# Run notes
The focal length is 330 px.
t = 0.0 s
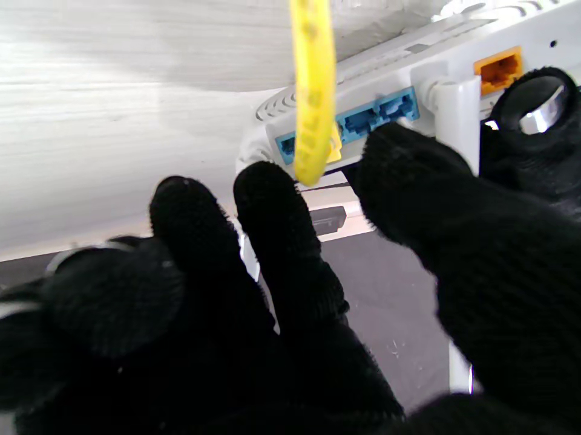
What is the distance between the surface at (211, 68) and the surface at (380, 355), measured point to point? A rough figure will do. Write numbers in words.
fifty-four centimetres
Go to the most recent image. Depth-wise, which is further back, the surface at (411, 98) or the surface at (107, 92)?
the surface at (107, 92)
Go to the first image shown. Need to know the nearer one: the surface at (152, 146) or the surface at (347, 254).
the surface at (152, 146)
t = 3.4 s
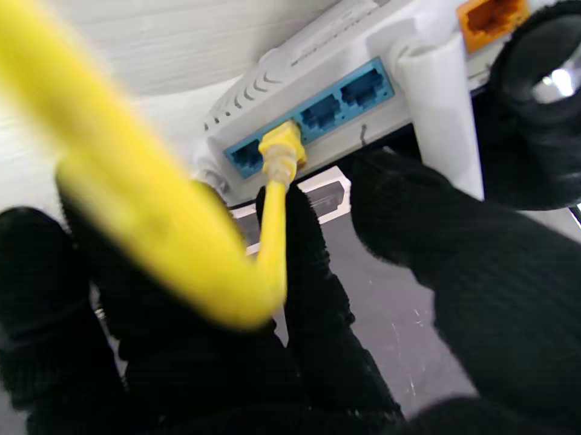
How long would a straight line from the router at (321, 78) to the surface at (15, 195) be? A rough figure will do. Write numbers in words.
twenty-one centimetres
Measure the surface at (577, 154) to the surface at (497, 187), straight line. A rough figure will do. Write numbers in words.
five centimetres
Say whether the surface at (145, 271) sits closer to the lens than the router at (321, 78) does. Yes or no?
yes
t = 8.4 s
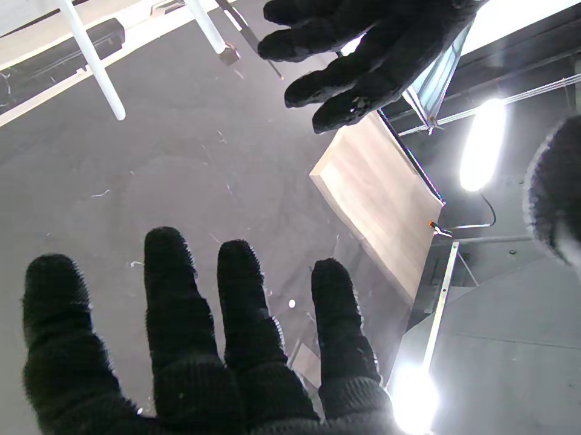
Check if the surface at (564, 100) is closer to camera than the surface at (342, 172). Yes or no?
no
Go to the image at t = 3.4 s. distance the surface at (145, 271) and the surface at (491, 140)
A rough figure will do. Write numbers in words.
fifteen centimetres
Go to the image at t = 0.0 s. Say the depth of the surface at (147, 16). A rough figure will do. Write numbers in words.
fifteen centimetres
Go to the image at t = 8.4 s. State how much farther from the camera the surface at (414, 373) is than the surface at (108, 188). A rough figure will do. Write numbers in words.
one hundred forty-four centimetres
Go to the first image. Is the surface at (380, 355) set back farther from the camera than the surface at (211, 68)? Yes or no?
yes
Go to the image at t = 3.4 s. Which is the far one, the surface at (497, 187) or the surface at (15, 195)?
the surface at (15, 195)
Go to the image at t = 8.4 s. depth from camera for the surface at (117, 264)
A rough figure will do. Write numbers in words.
fifty-two centimetres
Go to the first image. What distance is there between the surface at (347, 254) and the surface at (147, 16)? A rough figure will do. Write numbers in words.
fifty-two centimetres
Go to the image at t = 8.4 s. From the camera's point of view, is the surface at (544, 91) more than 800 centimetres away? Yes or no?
no
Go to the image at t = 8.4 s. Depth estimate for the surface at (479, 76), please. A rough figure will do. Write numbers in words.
four hundred fifty-four centimetres
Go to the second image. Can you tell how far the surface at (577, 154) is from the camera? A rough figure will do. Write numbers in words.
eleven centimetres
